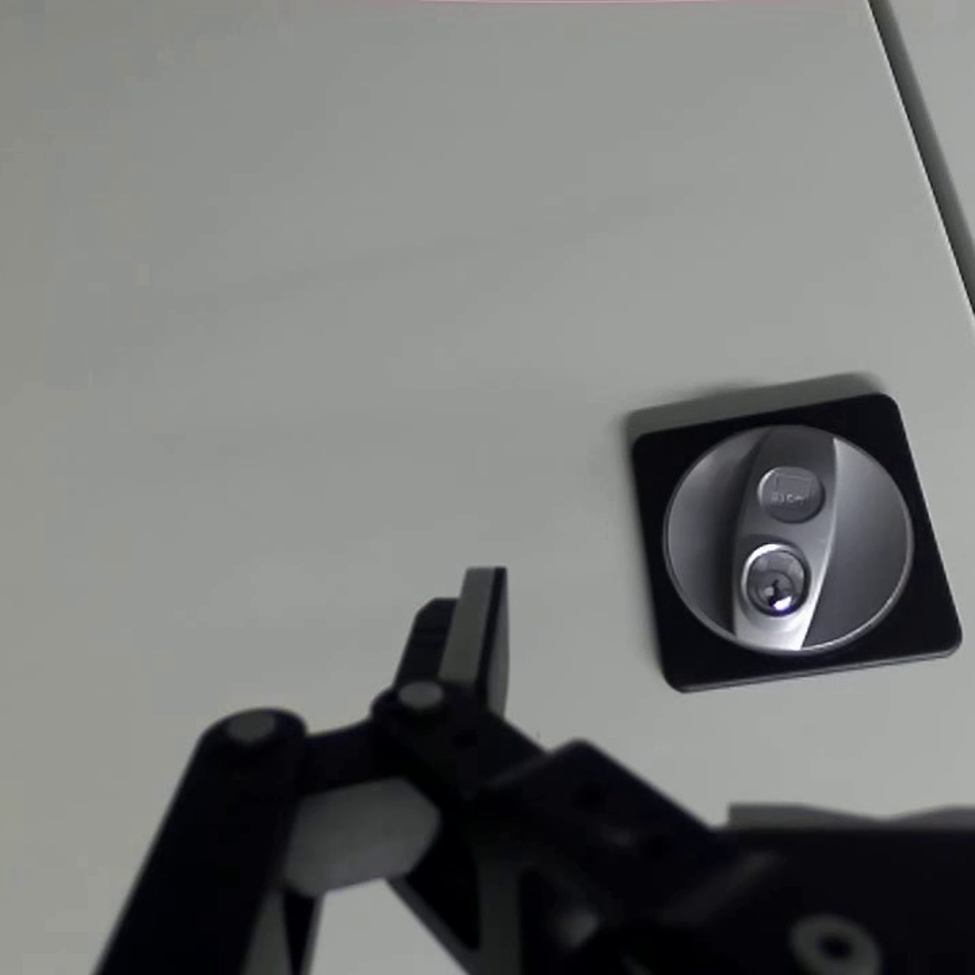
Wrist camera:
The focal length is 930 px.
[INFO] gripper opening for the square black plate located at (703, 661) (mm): 87
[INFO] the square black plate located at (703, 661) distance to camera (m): 0.278
